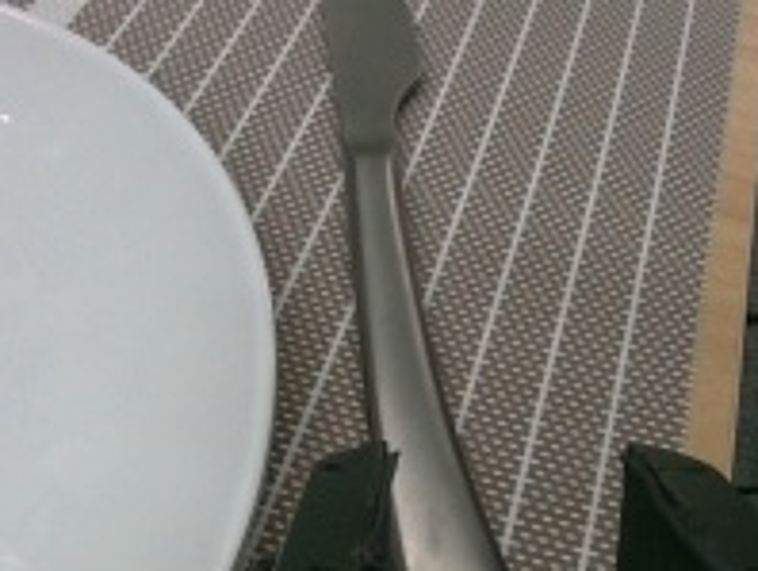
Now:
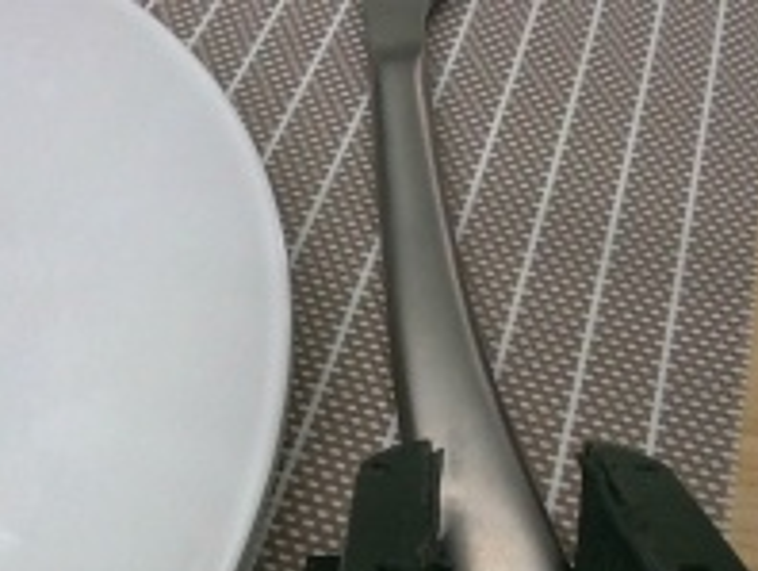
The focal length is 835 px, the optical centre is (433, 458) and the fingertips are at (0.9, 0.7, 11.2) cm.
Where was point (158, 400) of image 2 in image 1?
[153, 434]
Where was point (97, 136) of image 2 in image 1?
[99, 195]
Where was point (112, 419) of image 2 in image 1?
[109, 451]
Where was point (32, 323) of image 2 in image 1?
[36, 360]
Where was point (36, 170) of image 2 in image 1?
[42, 224]
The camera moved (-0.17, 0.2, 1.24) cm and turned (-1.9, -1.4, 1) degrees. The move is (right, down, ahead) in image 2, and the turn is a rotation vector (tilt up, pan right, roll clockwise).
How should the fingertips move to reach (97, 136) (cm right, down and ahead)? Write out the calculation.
Same point in image 1: (99, 195)
Lens distortion: small
With the camera's turn undone = (99, 195) rotated by (1.9, 1.4, -1) degrees = (114, 173)
Shift in y = 173 − 136 = 37 px
Pixels from centre = 173 − 458 = -285 px
Depth = (focal length × move down − pixels from centre × move ahead) ÷ shift = (835 × 0.2 − (-285) × 1.24) ÷ 37 = (167 − (-353.4)) ÷ 37 = 520.4 ÷ 37 = 14.1 cm
Right of the camera = (x − centre x) × depth ÷ focal length = (97 − 433) × 14.1 ÷ 835 = -5.7 cm
Down from the camera = (y − centre y) × depth ÷ focal length = (136 − 458) × 14.1 ÷ 835 = -5.4 cm
From the fingertips = (right, down, depth) − fingertips = (-5.7, -5.4, 14.1) − (0.9, 0.7, 11.2) = (-6.6, -6.1, 2.9) cm
Would the fingertips close on that exact spot? no
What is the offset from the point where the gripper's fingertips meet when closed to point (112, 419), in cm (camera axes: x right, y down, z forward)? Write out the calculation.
Same point in image 1: (109, 451)
Lens distortion: small
With the camera's turn undone = (109, 451) rotated by (1.9, 1.4, -1) degrees = (132, 429)
Shift in x = 132 − 112 = 20 px
Pixels from centre = 132 − 433 = -301 px
Depth = (focal length × move right − pixels from centre × move ahead) ÷ shift = (835 × (-0.17) − (-301) × 1.24) ÷ 20 = (-141.95 − (-373.24)) ÷ 20 = 231.29 ÷ 20 = 11.6 cm
Right of the camera = (x − centre x) × depth ÷ focal length = (112 − 433) × 11.6 ÷ 835 = -4.5 cm
Down from the camera = (y − centre y) × depth ÷ focal length = (419 − 458) × 11.6 ÷ 835 = -0.5 cm
From the fingertips = (right, down, depth) − fingertips = (-4.5, -0.5, 11.6) − (0.9, 0.7, 11.2) = (-5.4, -1.2, 0.4) cm
Would the fingertips close on that exact spot? no
